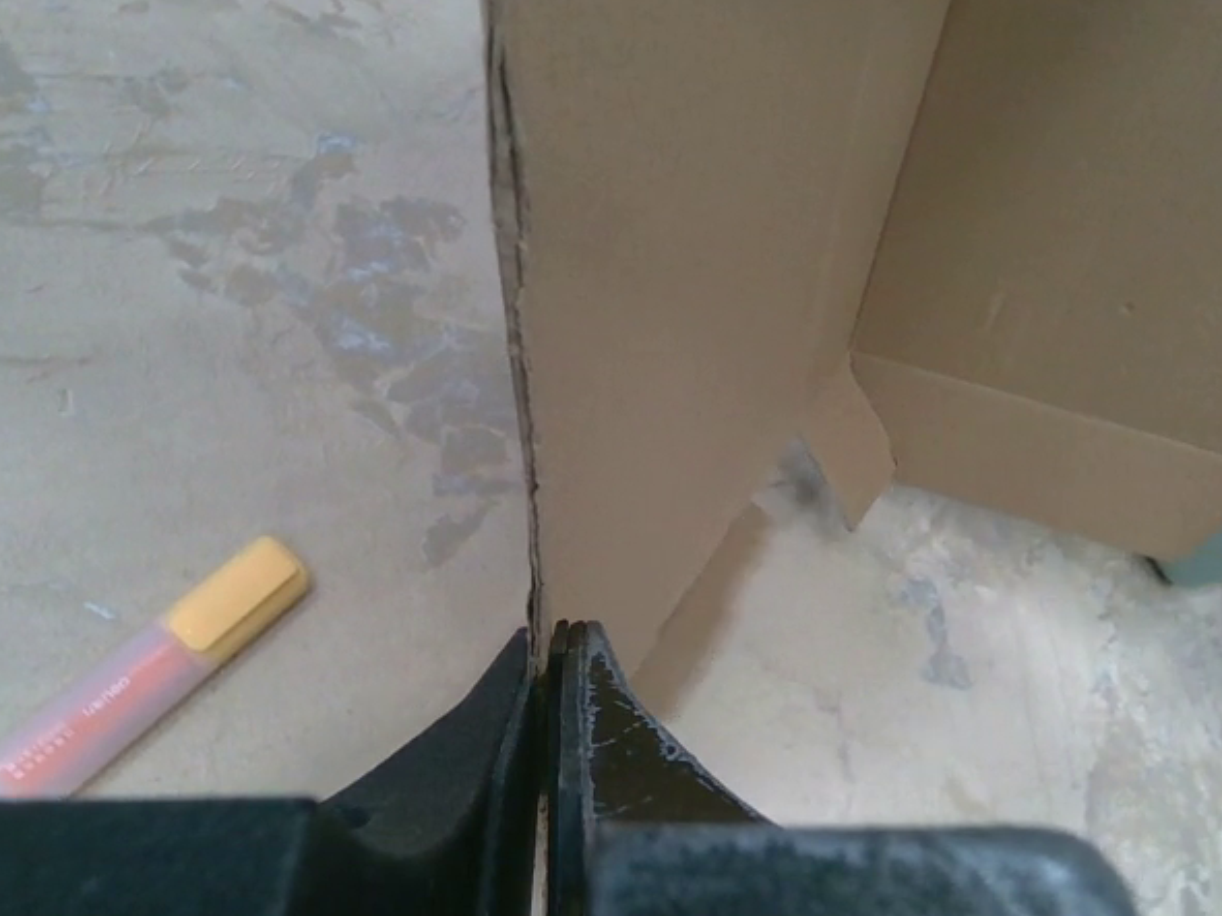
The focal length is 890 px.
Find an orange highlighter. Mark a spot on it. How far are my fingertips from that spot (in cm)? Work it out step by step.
Where the fingertips would meet: pixel (561, 638), depth ≈ 14.8 cm
Orange highlighter: pixel (123, 695), depth ≈ 25.2 cm
Forward = object depth - fingertip depth = 25.2 - 14.8 = 10.4 cm
Right of the fingertips ≈ -13.1 cm
Down from the fingertips ≈ 3.4 cm
Distance = sqrt(forward^2 + right^2 + down^2) = sqrt(10.4^2 + (-13.1)^2 + 3.4^2) = 17.1 cm
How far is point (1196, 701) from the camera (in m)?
0.495
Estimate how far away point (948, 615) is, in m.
0.436
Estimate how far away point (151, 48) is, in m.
0.367
